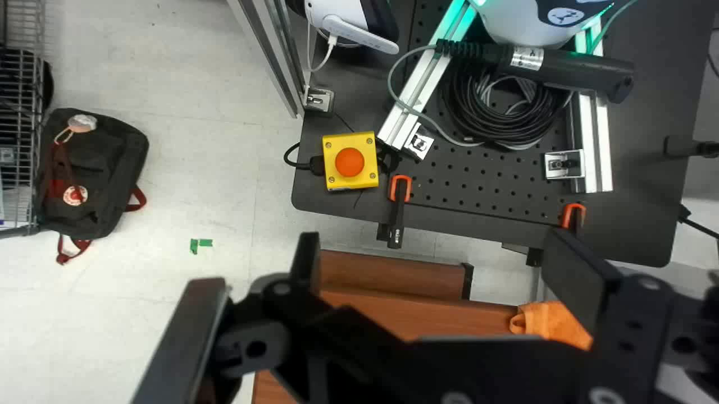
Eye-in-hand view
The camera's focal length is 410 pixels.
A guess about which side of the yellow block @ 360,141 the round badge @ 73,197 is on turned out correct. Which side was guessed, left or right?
left
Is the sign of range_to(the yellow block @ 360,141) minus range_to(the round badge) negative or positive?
negative
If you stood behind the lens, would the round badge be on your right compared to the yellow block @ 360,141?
no
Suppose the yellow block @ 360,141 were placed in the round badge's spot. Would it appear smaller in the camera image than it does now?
yes
